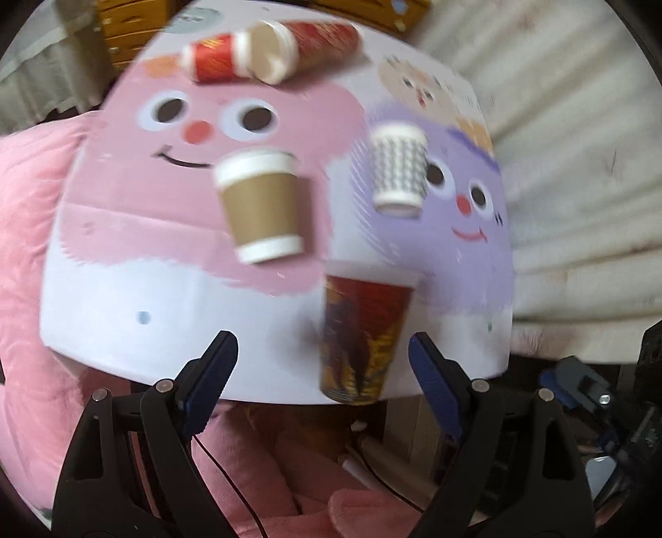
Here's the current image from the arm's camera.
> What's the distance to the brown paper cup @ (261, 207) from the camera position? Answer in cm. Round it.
19 centimeters
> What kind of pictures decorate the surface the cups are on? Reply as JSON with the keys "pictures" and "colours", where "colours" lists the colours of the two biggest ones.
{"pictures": "cartoon faces", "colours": ["pink", "purple"]}
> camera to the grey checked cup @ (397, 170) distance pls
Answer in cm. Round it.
24 centimeters
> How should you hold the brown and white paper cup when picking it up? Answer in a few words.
Gently, without crushing its sides.
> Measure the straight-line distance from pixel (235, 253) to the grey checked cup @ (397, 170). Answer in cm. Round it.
18 centimeters
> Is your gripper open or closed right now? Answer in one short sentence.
My gripper is open.
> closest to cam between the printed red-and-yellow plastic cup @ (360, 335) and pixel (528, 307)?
the printed red-and-yellow plastic cup @ (360, 335)
